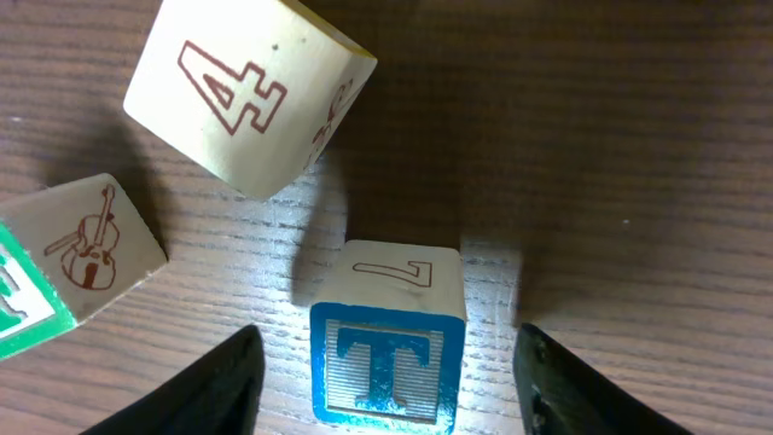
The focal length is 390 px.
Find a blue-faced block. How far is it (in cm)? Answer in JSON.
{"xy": [388, 308], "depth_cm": 7.7}
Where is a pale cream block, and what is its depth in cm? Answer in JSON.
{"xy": [250, 74], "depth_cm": 6.1}
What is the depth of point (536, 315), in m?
0.101
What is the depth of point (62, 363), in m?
0.132
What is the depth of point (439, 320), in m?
0.076
